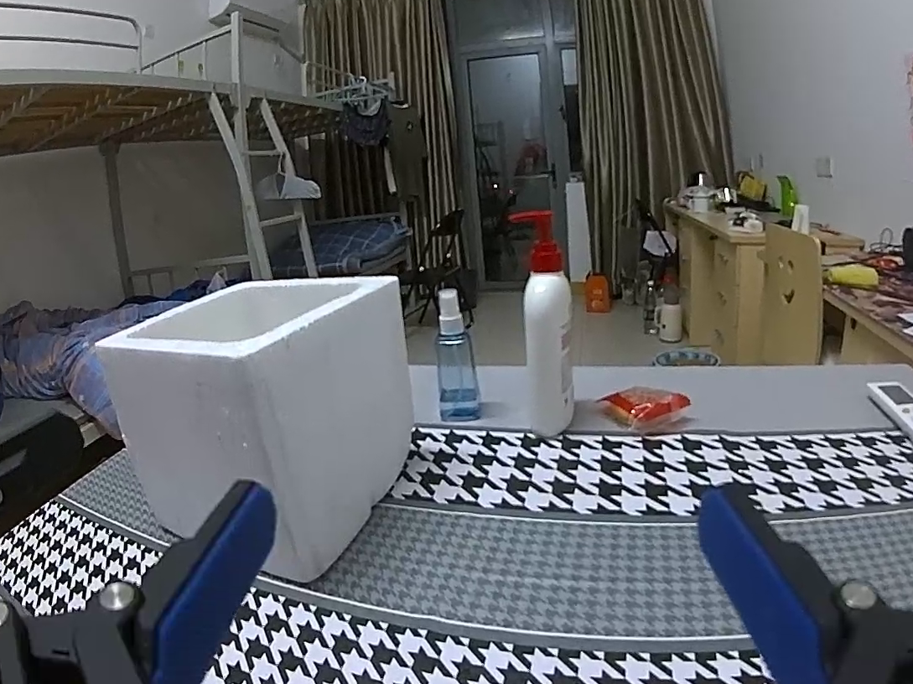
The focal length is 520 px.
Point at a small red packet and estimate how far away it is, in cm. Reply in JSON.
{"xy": [640, 409], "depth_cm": 45.6}
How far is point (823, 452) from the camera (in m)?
0.38
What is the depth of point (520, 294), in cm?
416.1
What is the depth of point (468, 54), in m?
3.74
